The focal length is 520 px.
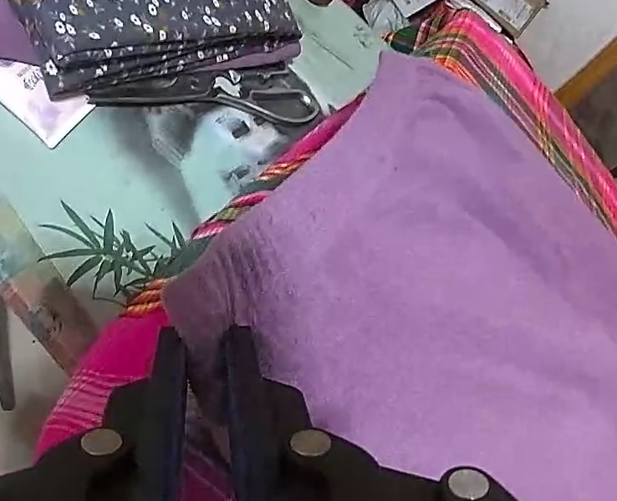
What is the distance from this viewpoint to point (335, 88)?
0.50m

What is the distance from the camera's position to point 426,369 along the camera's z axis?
0.583ft

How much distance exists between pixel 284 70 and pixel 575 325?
0.33 meters

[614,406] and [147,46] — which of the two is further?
[147,46]

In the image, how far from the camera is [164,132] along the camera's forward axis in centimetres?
33.1

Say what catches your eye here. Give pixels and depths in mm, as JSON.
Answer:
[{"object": "side table", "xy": [86, 198], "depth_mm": 270}, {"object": "purple fleece garment", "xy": [446, 273], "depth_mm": 208}]

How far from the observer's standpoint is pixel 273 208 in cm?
16.3

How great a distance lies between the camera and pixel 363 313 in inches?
6.74

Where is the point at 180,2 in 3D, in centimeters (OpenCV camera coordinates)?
(-8.4, -17.1, 31.6)

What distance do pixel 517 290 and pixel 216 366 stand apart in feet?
0.55

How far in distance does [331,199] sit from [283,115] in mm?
254

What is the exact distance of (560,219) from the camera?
30.5 centimetres

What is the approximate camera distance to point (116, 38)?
27.0 cm

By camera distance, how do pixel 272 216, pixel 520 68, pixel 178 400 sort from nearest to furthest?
1. pixel 178 400
2. pixel 272 216
3. pixel 520 68

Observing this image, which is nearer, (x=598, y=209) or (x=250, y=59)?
(x=250, y=59)

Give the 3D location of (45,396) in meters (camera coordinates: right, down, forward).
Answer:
(-0.404, 0.242, 0.714)

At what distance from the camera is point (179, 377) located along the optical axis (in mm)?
98

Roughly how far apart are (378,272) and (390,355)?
0.03m
